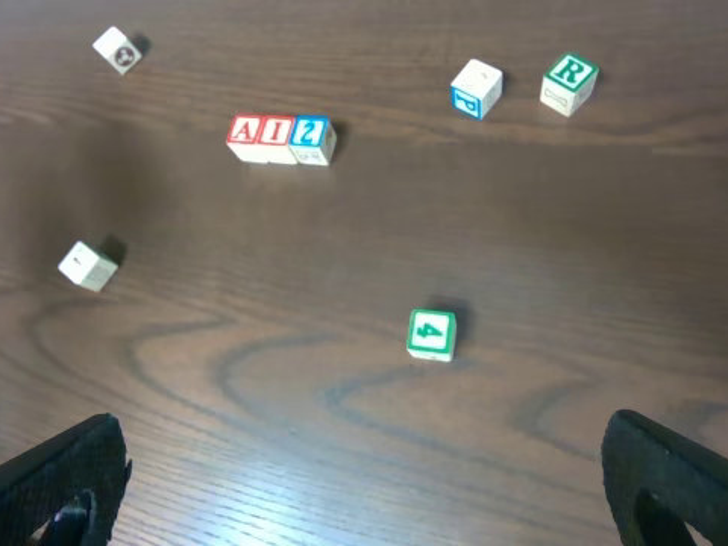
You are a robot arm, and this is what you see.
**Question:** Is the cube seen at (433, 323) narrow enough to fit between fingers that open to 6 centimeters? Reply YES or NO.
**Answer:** YES

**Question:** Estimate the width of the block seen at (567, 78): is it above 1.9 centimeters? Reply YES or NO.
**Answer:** YES

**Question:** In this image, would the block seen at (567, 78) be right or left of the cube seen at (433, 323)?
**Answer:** right

